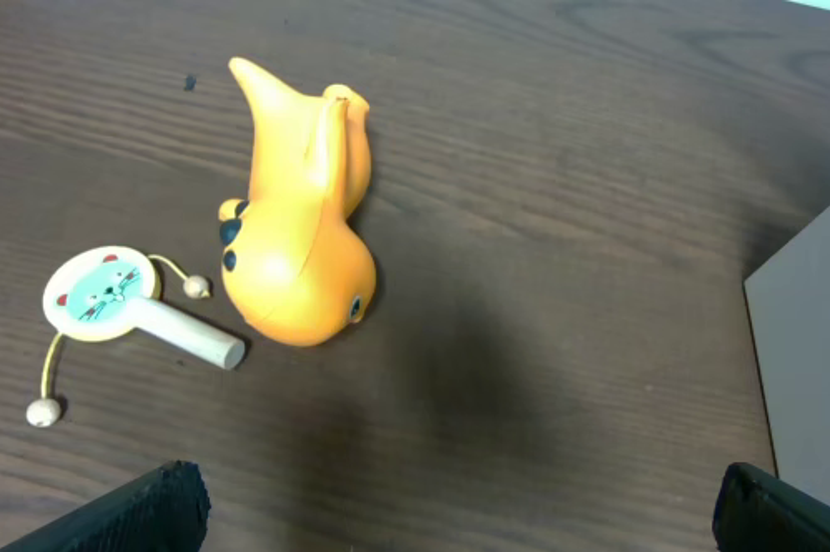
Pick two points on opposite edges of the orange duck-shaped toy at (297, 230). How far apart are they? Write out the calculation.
Real size ≈ 12.1 cm
Edge pixels: (297, 92), (297, 345)
Size in pixels = 345 - 92 = 253 px
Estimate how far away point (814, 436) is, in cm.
24.7
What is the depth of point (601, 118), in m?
0.385
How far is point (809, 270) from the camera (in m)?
0.266
